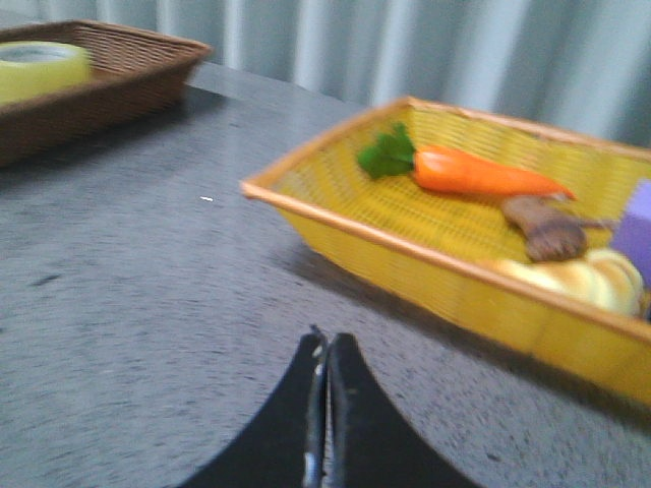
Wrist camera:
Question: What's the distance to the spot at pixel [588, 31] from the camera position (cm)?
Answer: 58.9 cm.

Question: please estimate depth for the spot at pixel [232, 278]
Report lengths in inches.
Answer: 13.7 in.

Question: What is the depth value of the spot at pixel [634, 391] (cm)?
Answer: 27.2 cm.

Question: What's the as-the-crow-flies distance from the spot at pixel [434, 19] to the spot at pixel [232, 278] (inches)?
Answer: 19.0 in.

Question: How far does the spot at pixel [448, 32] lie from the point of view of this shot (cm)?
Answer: 66.3 cm.

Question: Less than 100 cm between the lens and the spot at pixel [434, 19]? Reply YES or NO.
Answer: YES.

